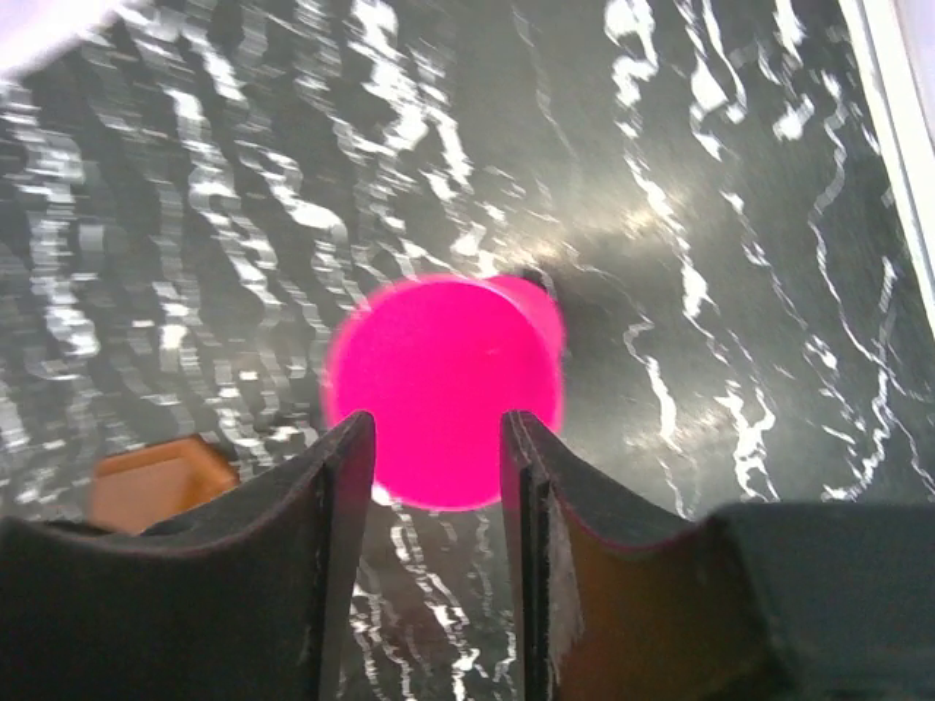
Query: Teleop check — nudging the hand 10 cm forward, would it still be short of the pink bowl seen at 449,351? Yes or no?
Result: No
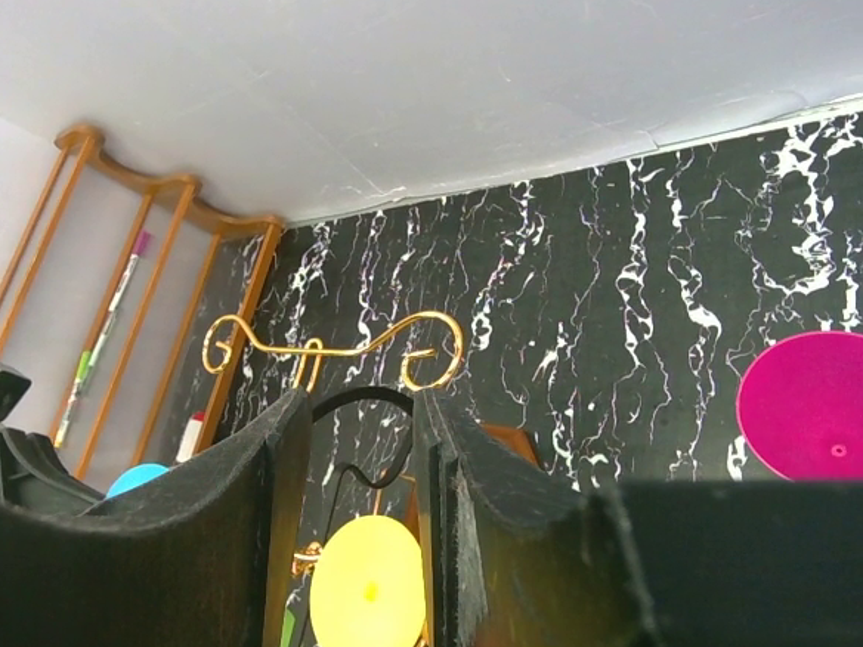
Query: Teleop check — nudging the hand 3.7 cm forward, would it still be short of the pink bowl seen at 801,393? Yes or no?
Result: Yes
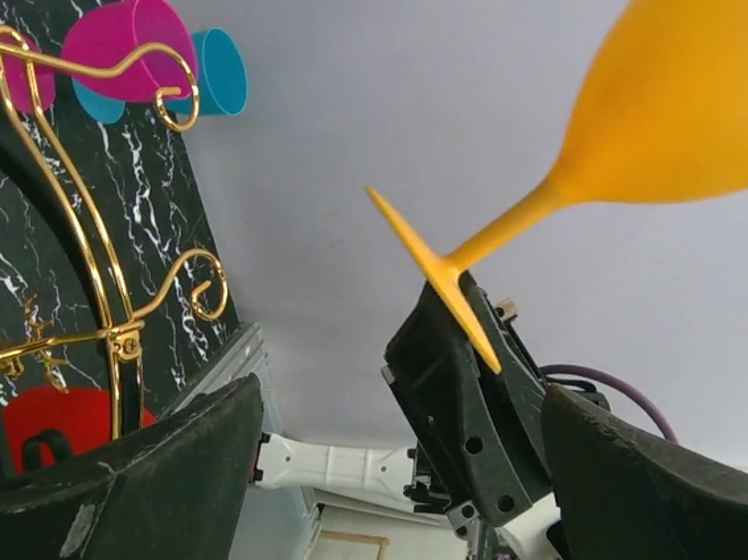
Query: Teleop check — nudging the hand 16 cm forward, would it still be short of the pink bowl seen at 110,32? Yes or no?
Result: Yes
